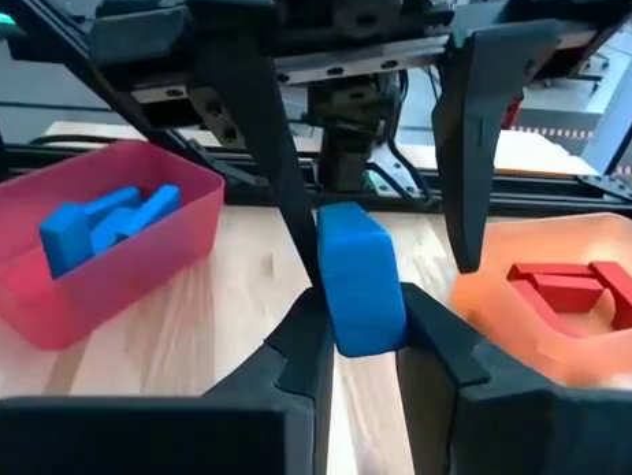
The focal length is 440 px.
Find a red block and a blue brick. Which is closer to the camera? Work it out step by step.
Red block: at (569, 292), depth ≈ 38.3 cm
Blue brick: at (356, 253), depth ≈ 8.7 cm
Depths: 8.7 < 38.3
Answer: blue brick
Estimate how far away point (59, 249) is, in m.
0.271
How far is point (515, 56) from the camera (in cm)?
14.1
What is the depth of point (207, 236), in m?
0.388
